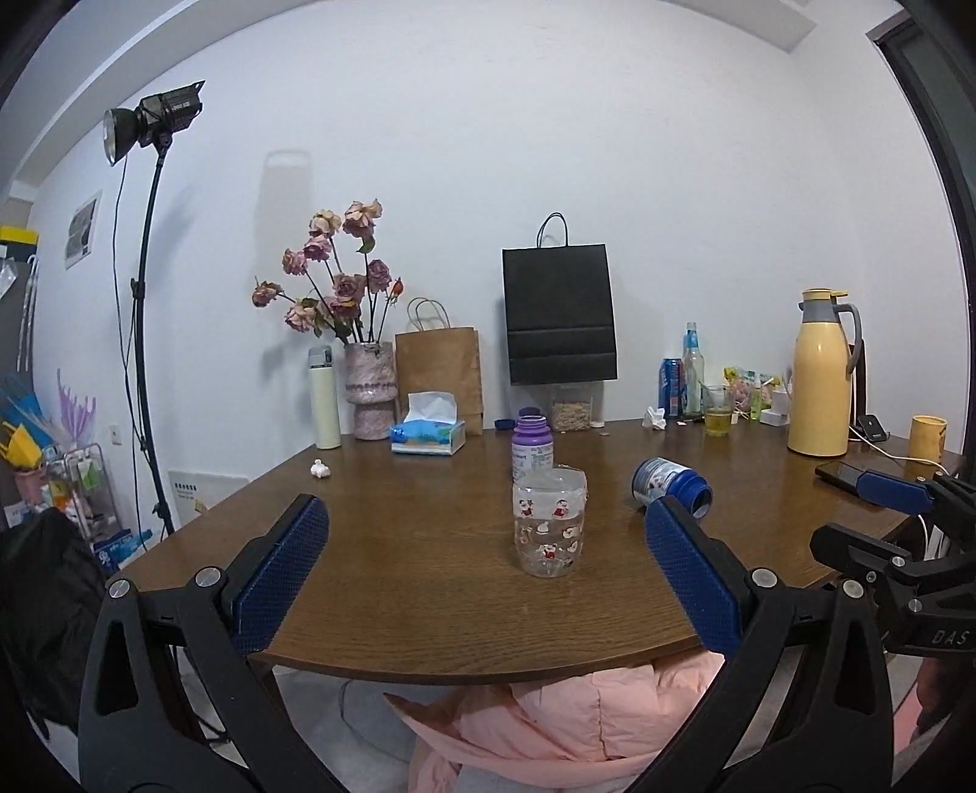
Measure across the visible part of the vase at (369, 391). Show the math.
Physical span: about 12.1 cm
Edges: (346, 392), (396, 390)
Span in pixels = sqrt((396 - 346)^2 + (392 - 390)^2) = 50 px
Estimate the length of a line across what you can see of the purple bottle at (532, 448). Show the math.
Physical span: about 6.0 cm
Edges: (512, 448), (553, 448)
Span in pixels = 553 - 512 = 41 px
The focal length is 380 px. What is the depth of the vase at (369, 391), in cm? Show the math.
Distance = focal length * physical span / span in pixels = 380 * 12.1 / 50 = 92.0 cm
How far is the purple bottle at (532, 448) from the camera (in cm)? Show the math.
Distance = focal length * physical span / span in pixels = 380 * 6.0 / 41 = 55.6 cm
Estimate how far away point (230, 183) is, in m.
0.88
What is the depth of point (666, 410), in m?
0.94
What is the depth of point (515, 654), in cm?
21.1
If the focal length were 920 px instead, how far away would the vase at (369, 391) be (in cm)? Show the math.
Distance = focal length * physical span / span in pixels = 920 * 12.1 / 50 = 222.6 cm
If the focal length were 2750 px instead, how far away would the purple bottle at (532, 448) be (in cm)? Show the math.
Distance = focal length * physical span / span in pixels = 2750 * 6.0 / 41 = 402.4 cm
